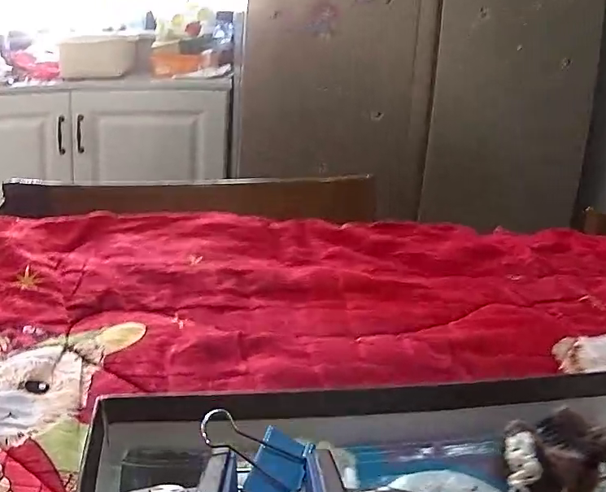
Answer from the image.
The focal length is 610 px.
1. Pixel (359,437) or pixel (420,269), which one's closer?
pixel (359,437)
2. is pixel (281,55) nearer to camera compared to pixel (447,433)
no
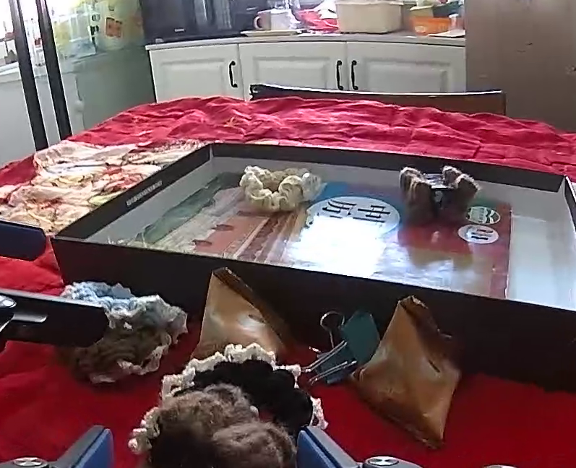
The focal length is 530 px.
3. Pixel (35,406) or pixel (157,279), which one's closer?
pixel (35,406)
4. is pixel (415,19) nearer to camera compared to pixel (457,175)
no
